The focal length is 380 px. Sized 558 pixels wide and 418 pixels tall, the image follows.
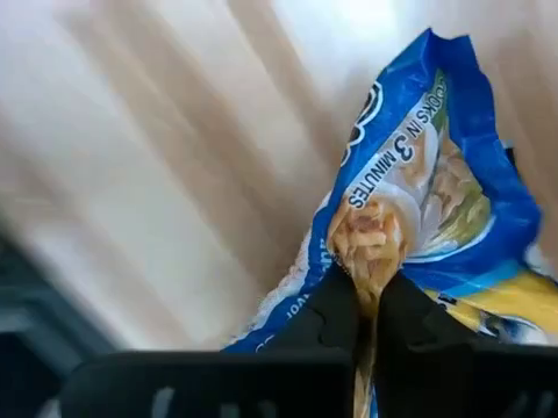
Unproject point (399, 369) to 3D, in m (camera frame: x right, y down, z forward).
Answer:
(0.022, 0.029, 0.066)

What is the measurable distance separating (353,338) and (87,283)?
0.095 meters

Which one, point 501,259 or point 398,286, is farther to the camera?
point 501,259

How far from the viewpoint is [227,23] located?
0.103 meters

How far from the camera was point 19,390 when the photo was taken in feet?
0.439

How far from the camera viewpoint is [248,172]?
11.5 cm

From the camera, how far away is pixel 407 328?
0.064 m

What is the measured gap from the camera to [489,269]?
4.40 inches

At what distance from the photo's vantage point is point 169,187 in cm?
11.5

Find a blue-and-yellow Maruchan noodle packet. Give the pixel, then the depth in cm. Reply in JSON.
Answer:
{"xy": [429, 199], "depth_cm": 10.4}

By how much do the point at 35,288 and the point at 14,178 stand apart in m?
0.035

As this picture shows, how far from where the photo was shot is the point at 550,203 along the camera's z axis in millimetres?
124

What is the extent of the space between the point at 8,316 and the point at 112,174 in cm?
5.8

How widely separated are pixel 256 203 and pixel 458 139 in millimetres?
64

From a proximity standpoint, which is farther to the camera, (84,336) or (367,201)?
(84,336)

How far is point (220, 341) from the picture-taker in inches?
5.26

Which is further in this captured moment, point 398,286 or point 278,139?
point 278,139

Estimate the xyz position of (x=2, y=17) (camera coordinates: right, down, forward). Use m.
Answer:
(-0.068, -0.047, 0.100)
